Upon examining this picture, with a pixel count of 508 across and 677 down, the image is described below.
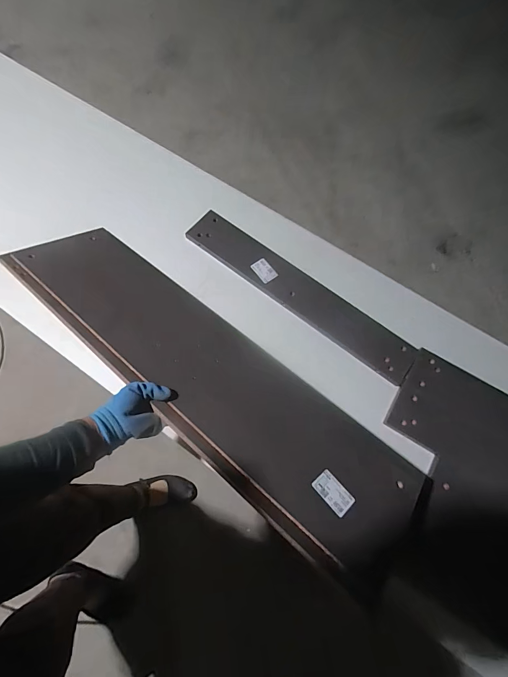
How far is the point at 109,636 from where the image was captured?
977 millimetres

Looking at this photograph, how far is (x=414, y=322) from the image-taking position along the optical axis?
85.4cm

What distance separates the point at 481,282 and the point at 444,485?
1197 mm

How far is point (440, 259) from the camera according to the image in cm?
152.1

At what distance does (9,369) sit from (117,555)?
846 millimetres

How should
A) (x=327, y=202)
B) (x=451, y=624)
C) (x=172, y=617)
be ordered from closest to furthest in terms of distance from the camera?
(x=451, y=624), (x=172, y=617), (x=327, y=202)

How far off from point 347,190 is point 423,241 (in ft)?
1.42

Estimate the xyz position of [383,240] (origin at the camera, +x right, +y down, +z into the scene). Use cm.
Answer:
(62.2, -47.3, 159.6)

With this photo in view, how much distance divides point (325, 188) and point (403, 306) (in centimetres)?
97.8

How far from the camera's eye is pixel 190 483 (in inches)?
44.24

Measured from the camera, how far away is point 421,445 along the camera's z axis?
699 mm

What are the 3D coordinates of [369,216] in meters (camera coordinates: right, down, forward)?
(0.559, -0.590, 1.601)

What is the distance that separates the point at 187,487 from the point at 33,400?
2.582 ft

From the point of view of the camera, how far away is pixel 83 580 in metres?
1.01

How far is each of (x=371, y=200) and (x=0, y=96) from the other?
1479 millimetres

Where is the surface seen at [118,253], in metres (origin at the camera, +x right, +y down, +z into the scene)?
(-0.326, -0.204, 0.799)

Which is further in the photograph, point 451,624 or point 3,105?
point 3,105

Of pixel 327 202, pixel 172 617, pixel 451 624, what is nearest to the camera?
pixel 451 624

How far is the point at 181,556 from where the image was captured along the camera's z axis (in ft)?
3.66

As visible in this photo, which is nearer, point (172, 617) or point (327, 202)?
point (172, 617)

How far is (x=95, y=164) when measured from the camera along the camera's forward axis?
3.772 ft

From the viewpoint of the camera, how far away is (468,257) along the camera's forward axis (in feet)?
4.95

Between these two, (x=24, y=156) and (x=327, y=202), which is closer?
(x=24, y=156)
